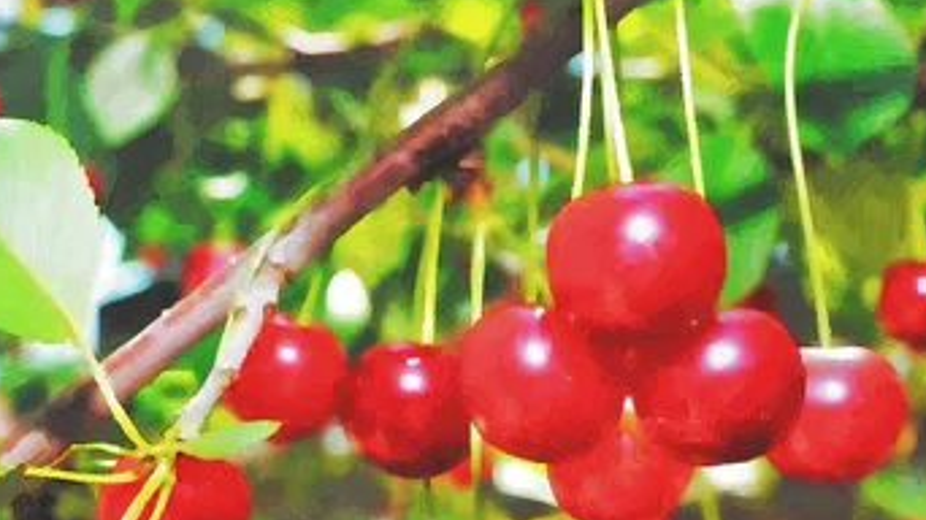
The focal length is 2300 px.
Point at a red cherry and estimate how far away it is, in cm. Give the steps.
Position in the image: (637, 258)
Edges: (548, 264), (724, 255)
Size in the image = sqrt((724 - 548)^2 + (264 - 255)^2) = 176 px
True size: about 2.0 cm
Distance = focal length * true size / size in the image = 2300 * 2.0 / 176 = 26.1 cm
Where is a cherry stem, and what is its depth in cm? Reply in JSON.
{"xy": [800, 155], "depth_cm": 33.2}
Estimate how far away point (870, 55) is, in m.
0.324
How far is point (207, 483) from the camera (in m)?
0.280
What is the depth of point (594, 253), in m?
0.255
